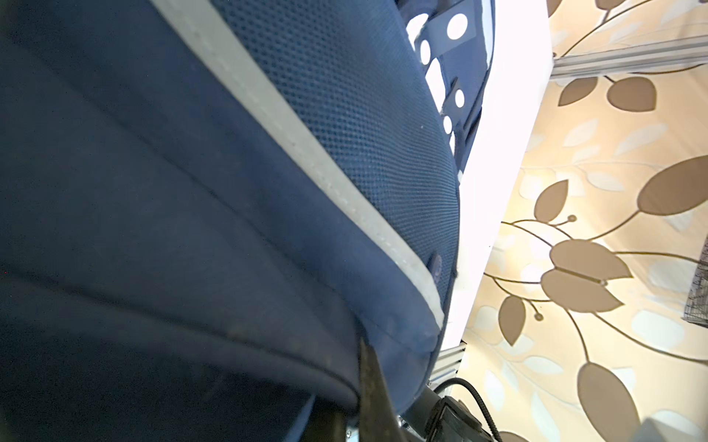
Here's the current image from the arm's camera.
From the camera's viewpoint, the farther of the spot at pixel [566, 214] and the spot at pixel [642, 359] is the spot at pixel [566, 214].
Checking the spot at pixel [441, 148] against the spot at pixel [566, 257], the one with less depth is the spot at pixel [441, 148].
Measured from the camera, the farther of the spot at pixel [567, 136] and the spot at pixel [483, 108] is the spot at pixel [567, 136].
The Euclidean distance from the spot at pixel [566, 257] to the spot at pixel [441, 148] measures 63.7 cm.
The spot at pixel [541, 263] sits 59.8 cm from the camera.
